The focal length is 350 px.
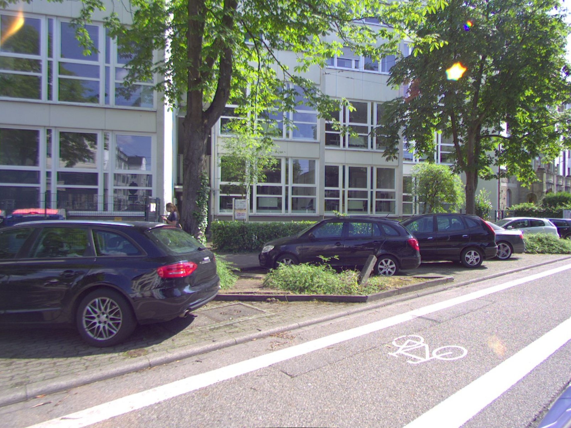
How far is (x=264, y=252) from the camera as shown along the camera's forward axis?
9.09 metres

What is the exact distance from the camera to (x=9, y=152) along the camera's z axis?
1324 centimetres

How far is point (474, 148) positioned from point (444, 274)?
8678 mm

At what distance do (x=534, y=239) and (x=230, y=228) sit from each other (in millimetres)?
12823

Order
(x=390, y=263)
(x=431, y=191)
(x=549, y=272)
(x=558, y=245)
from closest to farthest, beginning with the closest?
(x=390, y=263), (x=549, y=272), (x=558, y=245), (x=431, y=191)

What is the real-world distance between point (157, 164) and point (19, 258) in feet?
30.2

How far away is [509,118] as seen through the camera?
14.2 meters

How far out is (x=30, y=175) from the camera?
12367mm

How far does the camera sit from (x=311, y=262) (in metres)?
8.73

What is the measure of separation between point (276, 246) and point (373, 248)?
2.43 meters

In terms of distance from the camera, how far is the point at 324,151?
1837 cm

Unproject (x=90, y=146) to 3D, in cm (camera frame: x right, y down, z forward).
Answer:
(-802, -270, 1482)

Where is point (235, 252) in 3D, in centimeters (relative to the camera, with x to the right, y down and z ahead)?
(-179, 132, 1271)

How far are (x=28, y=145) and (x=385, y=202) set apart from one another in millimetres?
18782

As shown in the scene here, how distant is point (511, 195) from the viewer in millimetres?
32012

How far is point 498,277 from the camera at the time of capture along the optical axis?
866cm

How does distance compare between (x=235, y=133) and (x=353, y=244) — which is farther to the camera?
(x=235, y=133)

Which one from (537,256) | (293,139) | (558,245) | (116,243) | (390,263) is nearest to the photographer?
(116,243)

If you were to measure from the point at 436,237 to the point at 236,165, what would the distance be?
819cm

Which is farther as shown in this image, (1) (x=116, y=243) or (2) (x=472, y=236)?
(2) (x=472, y=236)

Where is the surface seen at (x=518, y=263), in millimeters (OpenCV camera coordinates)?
(7241, 1483, 10795)

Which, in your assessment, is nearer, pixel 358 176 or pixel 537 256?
pixel 537 256

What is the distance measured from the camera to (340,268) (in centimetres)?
865
